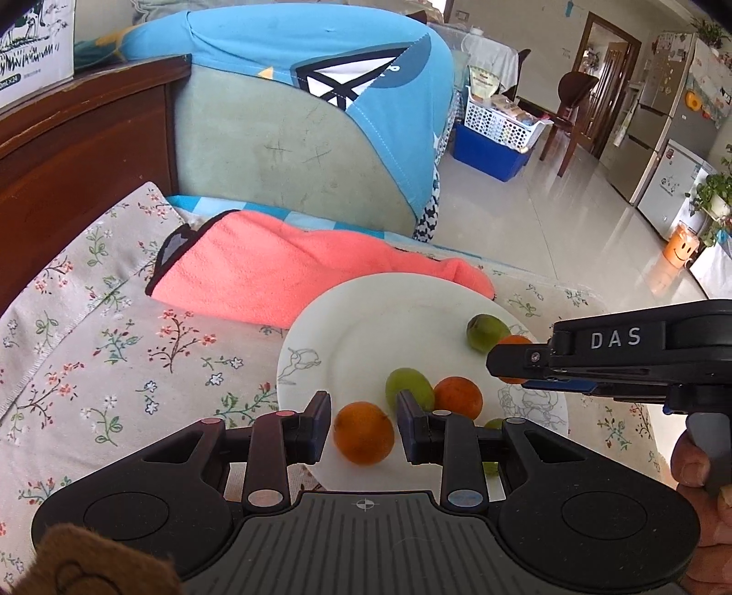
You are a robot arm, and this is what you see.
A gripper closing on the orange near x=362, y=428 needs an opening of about 33 mm.
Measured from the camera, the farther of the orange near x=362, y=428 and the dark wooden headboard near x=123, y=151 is the dark wooden headboard.
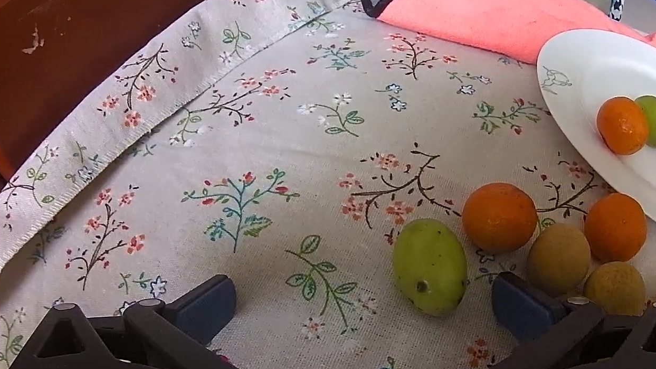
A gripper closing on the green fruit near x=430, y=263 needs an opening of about 27 mm.
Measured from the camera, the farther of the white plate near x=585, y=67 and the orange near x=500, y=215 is the white plate.
